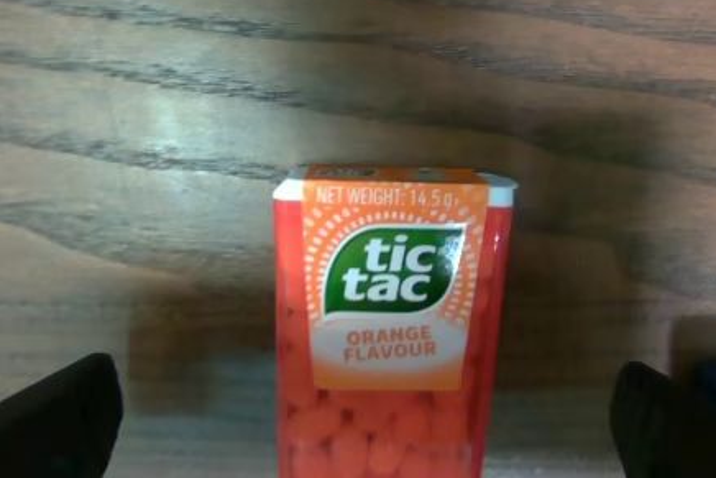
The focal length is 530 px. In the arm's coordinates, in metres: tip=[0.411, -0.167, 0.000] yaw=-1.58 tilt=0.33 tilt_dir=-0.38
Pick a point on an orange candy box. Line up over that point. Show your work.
Orange candy box: pixel (393, 309)
Spot straight below the gripper: (356, 394)
Gap right in the picture ≈ 0.005 m
Gap up in the picture ≈ 0.019 m
Picture right, in the arm's axes = (cos(yaw), sin(yaw)) = (cos(-1.58), sin(-1.58)) = (-0.009, -1.000)
Picture up, in the arm's axes = (-sin(yaw), cos(yaw)) = (1.000, -0.009)
Move = gap right × picture right + gap up × picture up = 0.005 × (-0.009, -1.000) + 0.019 × (1.000, -0.009) = (0.019, -0.005) m
New position = tip + move = (0.411, -0.167) + (0.019, -0.005) = (0.430, -0.172) m
Length of the move = √(0.019² + (-0.005)²) = 0.01965 m
Lined up already (within 0.02 m)? 0.01965 < 0.02, so yes
